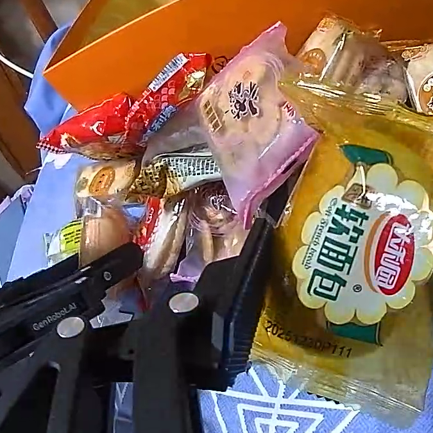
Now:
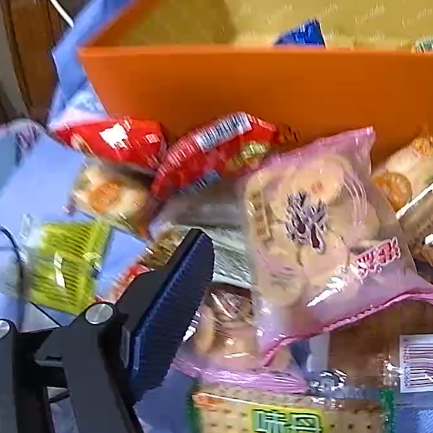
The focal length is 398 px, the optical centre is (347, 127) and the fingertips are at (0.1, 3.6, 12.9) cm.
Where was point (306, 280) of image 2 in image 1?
[255, 143]
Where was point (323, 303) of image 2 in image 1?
[269, 150]
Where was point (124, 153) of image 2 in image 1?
[102, 128]
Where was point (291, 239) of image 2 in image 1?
[237, 118]
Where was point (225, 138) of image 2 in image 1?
[170, 75]
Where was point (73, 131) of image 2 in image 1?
[59, 134]
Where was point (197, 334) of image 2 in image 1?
[198, 247]
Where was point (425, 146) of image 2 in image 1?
[328, 21]
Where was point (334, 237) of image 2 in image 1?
[266, 101]
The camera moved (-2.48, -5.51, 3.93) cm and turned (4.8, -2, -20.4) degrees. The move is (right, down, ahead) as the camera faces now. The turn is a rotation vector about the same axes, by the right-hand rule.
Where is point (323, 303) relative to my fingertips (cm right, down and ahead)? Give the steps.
Match in image 1: (269, 150)
Lens distortion: too large to triangulate
Depth by eye ~ 14.5 cm
Right of the camera ~ -0.9 cm
Down from the camera ~ 6.9 cm
Offset = (right, down, depth) - fingertips = (-0.9, 6.9, 14.5) - (0.1, 3.6, 12.9) = (-1.0, 3.3, 1.6) cm
Is that point where the fingertips would close? no
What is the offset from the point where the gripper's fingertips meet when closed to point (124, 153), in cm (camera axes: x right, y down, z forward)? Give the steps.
Match in image 1: (102, 128)
Lens distortion: too large to triangulate
Depth by eye ~ 22.1 cm
Right of the camera ~ -14.0 cm
Down from the camera ~ 1.6 cm
Offset = (right, down, depth) - fingertips = (-14.0, 1.6, 22.1) - (0.1, 3.6, 12.9) = (-14.1, -2.0, 9.2) cm
Is that point where the fingertips would close? no
